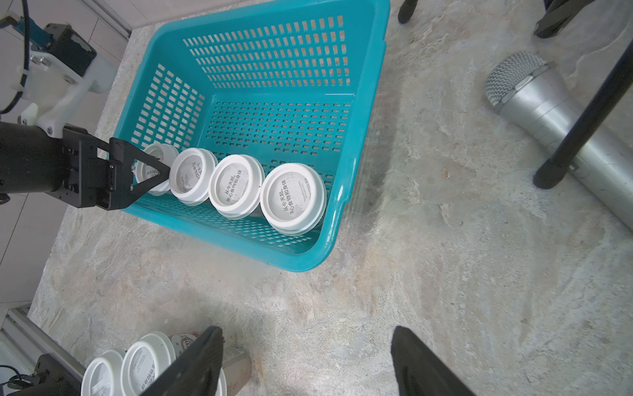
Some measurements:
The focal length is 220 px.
camera range to the teal basket at (256, 80) (mm) = 354
pre-approach fingertip alignment for the teal basket at (256, 80) (mm) = 85 to the left; 101 up
fingertips → the silver microphone at (528, 95) (mm) = 274
TCP lateral offset to the white-lidded yogurt cup at (236, 180) (mm) = 89 to the left
